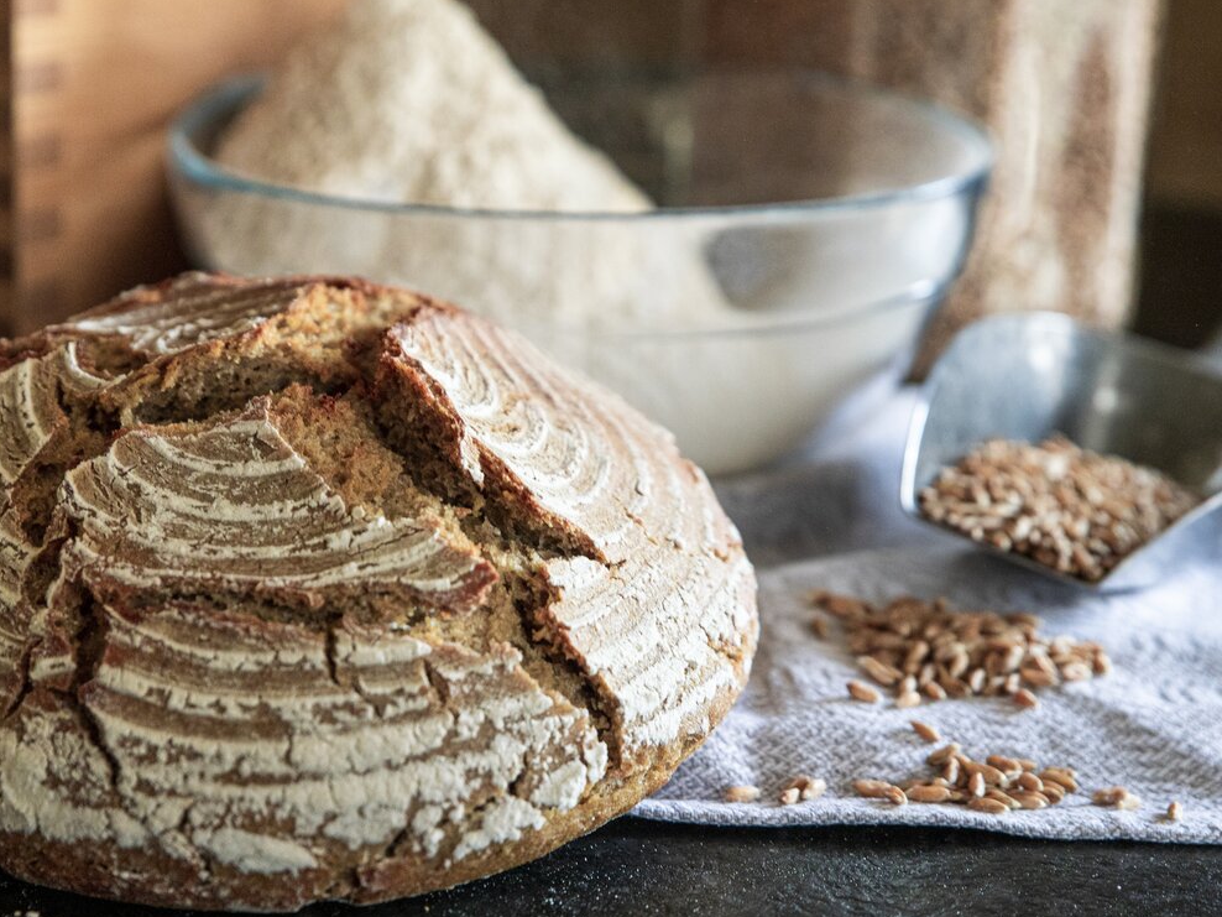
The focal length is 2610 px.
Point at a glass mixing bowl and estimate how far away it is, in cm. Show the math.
Pixel: (668, 280)
Endpoints: (182, 232), (960, 261)
Size in the image = sqrt((960 - 182)^2 + (261 - 232)^2) = 779 px
True size ≈ 23.1 cm
Distance from the camera = focal length * true size / size in the image = 2610 * 23.1 / 779 = 77.4 cm
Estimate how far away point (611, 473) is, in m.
0.628
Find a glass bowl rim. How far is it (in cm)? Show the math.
Pixel: (761, 210)
Endpoints: (173, 163), (986, 181)
Size in the image = sqrt((986 - 173)^2 + (181 - 163)^2) = 813 px
True size ≈ 24.7 cm
Distance from the camera = focal length * true size / size in the image = 2610 * 24.7 / 813 = 79.3 cm
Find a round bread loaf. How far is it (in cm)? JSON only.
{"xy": [266, 602], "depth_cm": 57.9}
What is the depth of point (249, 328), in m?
0.629
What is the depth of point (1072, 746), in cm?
65.4
